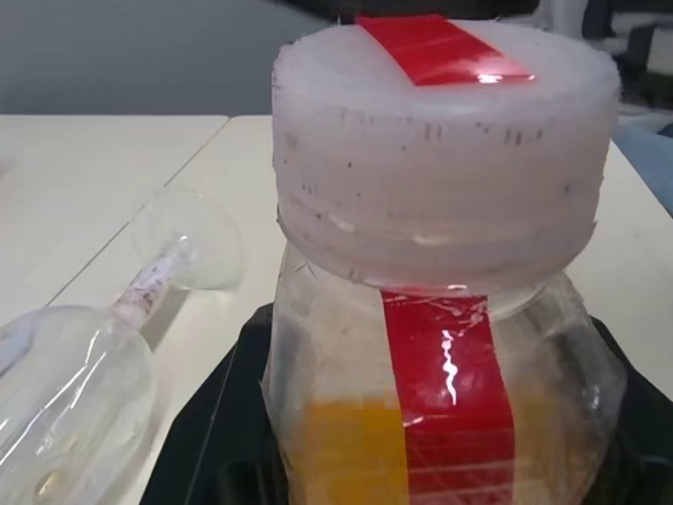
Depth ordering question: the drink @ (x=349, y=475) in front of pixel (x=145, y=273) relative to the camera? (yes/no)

yes

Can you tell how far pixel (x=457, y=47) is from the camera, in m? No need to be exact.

around 0.06 meters

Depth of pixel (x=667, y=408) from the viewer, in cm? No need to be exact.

around 6 centimeters

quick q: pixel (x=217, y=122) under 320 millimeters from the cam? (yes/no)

no

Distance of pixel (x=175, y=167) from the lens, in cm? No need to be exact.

around 51 centimeters

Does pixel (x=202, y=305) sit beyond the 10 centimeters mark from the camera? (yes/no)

yes

